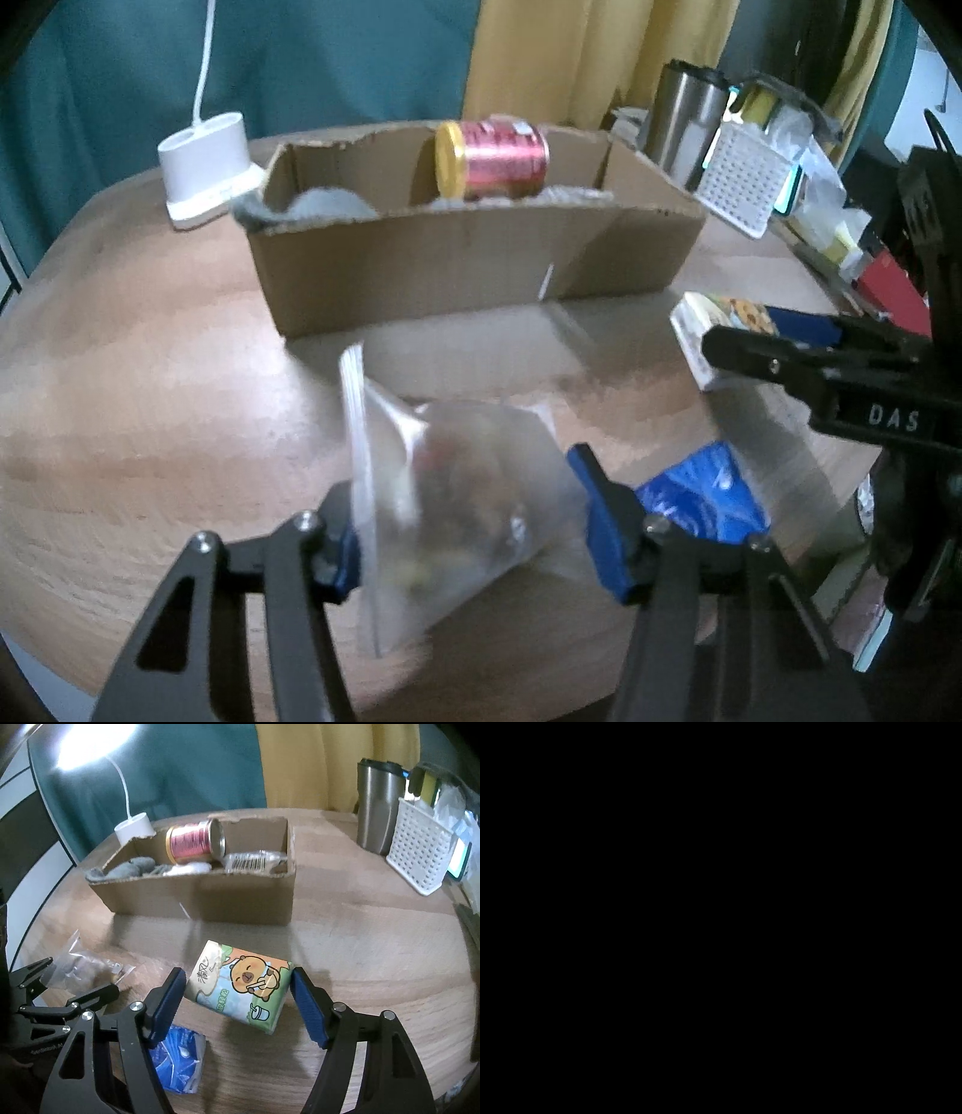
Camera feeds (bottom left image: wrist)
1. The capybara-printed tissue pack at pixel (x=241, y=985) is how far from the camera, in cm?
11 centimetres
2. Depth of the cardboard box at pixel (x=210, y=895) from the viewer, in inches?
6 inches
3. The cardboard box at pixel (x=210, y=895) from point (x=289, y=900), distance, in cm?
7 centimetres
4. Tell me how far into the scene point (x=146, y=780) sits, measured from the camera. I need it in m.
0.38 metres
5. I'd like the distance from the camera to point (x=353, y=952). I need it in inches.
6 inches
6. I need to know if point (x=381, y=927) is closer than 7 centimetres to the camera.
no
